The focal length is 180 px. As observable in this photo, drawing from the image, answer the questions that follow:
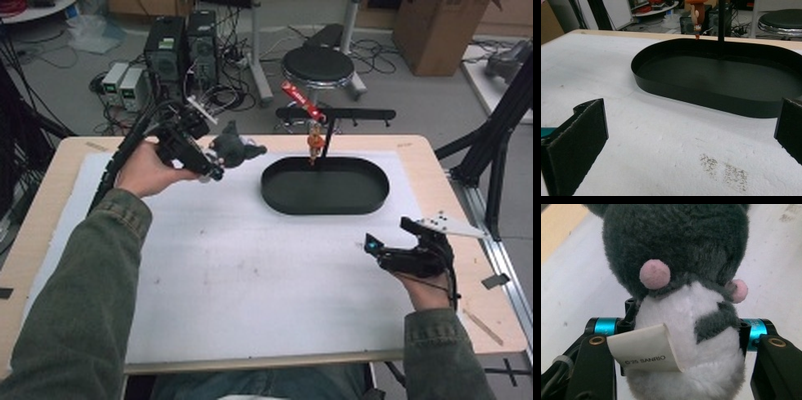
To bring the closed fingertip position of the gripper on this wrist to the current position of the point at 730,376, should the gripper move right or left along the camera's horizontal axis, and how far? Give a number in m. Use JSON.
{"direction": "right", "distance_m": 0.020}

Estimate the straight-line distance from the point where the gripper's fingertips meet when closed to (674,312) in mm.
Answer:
55

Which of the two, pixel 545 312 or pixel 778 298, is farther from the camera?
pixel 778 298

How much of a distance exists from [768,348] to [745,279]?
0.783ft

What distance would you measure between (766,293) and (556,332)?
12.53 inches

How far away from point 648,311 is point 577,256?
0.259 metres

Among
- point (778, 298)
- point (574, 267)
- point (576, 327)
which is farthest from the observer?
point (778, 298)

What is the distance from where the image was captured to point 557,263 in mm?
262

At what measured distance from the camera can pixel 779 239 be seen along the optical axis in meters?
0.316

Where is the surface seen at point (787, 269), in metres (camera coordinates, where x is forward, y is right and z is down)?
(0.302, 0.189, -0.053)

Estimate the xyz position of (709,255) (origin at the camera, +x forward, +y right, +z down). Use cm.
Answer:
(5.9, 1.2, -1.5)

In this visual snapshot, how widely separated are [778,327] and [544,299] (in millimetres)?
348

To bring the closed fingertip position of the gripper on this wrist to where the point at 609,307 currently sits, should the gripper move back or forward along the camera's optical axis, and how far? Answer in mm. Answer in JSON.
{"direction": "forward", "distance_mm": 140}

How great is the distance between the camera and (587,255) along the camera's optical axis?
271 millimetres

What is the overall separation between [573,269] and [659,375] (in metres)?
0.259

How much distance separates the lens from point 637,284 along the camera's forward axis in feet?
0.206

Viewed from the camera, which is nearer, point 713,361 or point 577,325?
point 713,361

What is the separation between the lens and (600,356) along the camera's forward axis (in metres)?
0.062

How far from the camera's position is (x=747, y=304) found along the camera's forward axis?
279 millimetres

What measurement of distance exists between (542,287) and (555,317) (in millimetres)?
53

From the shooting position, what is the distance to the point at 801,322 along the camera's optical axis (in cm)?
28.1

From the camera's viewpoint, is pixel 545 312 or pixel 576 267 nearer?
pixel 545 312

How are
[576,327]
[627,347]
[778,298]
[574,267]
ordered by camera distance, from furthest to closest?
1. [778,298]
2. [574,267]
3. [576,327]
4. [627,347]

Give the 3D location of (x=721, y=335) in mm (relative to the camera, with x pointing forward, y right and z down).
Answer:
(62, 17, 12)

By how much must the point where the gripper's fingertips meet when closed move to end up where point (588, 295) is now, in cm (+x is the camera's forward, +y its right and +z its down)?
(14.1, -12.5, -1.7)

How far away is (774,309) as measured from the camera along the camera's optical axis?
28.1 centimetres

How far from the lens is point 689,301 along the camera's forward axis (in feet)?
0.191
